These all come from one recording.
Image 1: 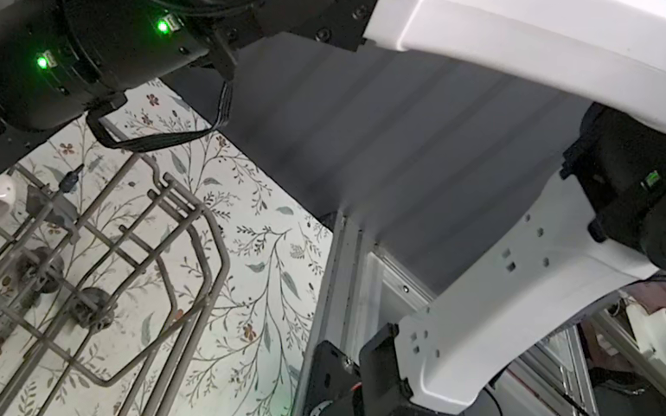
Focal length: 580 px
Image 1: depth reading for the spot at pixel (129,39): 234 mm.
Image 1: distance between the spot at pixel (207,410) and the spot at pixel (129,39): 346 mm.
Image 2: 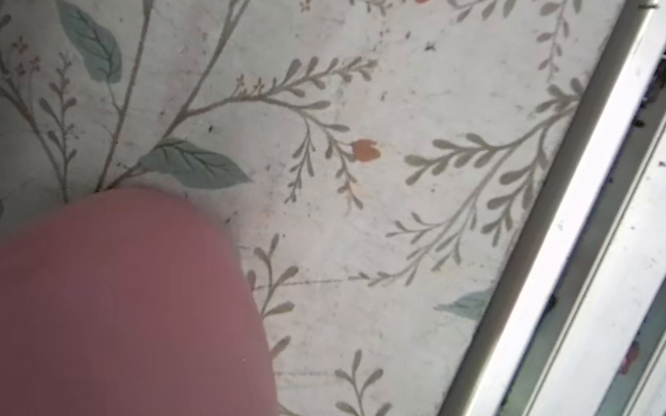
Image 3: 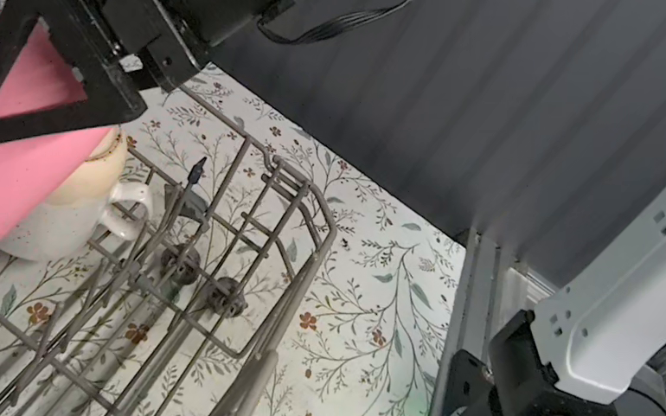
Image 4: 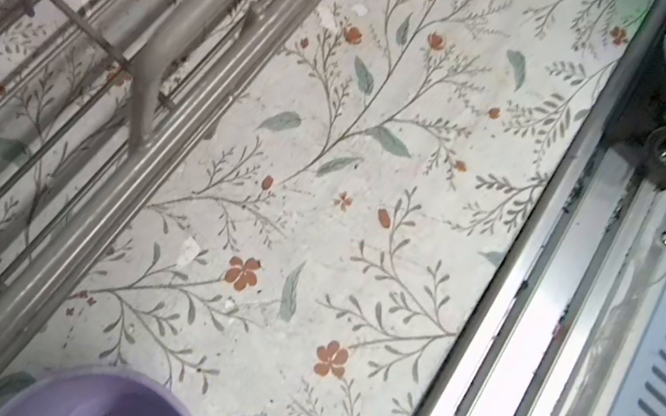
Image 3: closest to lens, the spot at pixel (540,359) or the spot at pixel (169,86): The spot at pixel (169,86).
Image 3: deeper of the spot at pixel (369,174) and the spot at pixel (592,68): The spot at pixel (369,174).
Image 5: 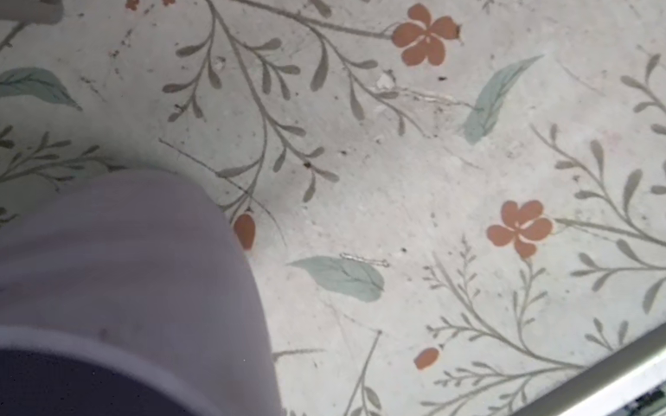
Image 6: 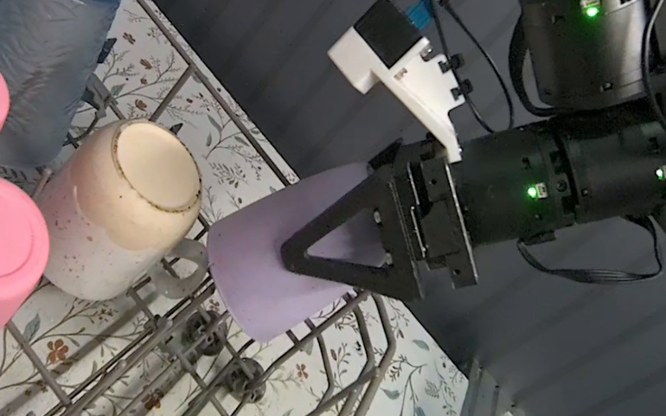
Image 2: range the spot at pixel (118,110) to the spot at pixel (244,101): 34 mm.
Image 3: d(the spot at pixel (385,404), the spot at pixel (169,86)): 389 mm.
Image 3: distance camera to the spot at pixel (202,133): 650 mm.
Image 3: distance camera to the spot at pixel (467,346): 647 mm.
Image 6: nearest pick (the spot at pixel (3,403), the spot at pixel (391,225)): The spot at pixel (391,225).
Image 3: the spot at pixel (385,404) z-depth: 544 mm.
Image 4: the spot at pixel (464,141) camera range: 368 mm.
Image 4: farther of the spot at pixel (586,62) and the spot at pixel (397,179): The spot at pixel (586,62).
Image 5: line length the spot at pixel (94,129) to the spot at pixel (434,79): 104 mm.
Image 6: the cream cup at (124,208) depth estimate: 339 mm.
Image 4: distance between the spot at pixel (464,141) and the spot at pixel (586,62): 117 mm.
